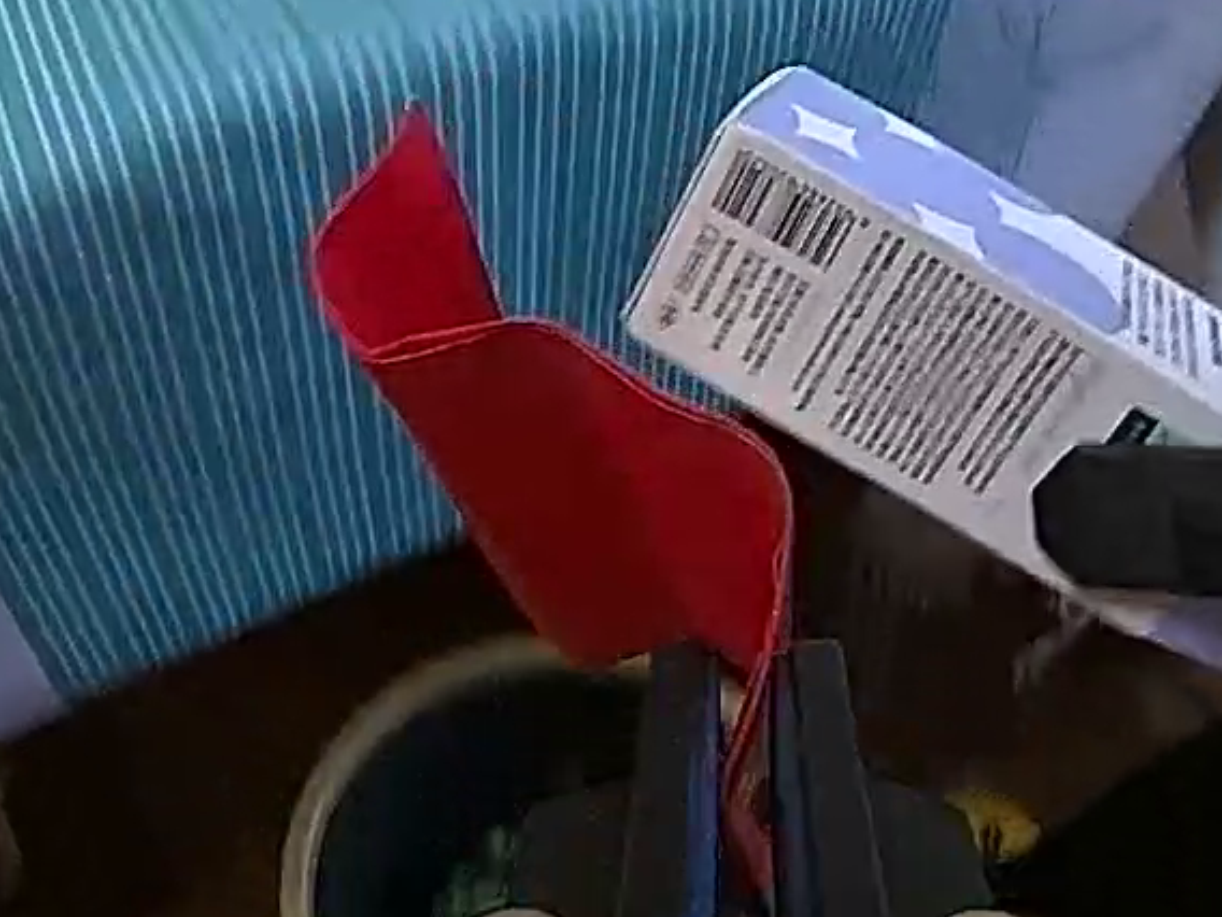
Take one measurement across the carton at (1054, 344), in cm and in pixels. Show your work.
Physical size ≈ 4.4 cm
Opposite edges: (949, 528), (1114, 243)
Size in the image = √((1114 − 949)² + (528 − 243)²) = 329 px
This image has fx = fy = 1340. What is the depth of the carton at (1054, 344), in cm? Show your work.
Depth = focal length × physical size / size in the image = 1340 × 4.4 / 329 = 17.9 cm
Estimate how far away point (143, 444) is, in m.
0.237
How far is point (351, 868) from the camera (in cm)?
55.4
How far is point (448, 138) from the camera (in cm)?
23.4
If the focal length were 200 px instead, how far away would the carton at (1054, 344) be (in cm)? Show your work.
Depth = focal length × physical size / size in the image = 200 × 4.4 / 329 = 2.7 cm
